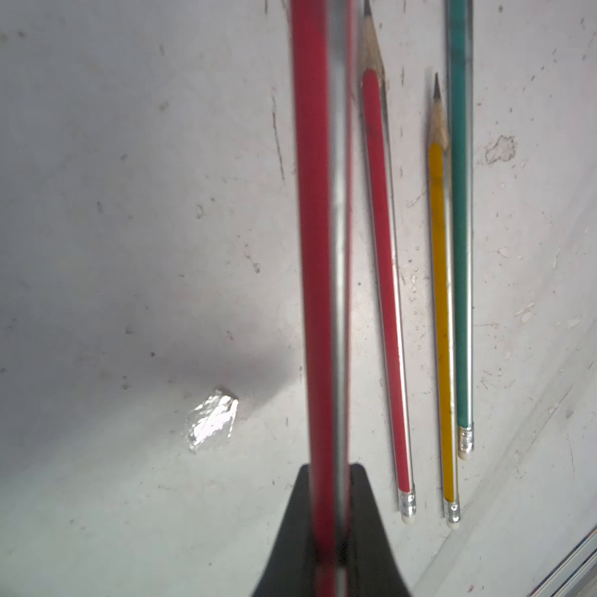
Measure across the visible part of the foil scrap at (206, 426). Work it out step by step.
True size ≈ 2.0 cm
Edges: (188, 443), (237, 399)
Size in pixels = √((237 - 188)² + (443 - 399)²) = 66 px
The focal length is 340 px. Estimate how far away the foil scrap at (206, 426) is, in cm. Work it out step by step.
Depth = focal length · true size / size in pixels = 340 · 2.0 / 66 = 10.3 cm
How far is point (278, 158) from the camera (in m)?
0.095
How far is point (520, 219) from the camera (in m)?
0.137
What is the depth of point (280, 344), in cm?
11.1
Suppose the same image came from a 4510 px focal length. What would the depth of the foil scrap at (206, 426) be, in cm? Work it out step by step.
Depth = focal length · true size / size in pixels = 4510 · 2.0 / 66 = 136.7 cm
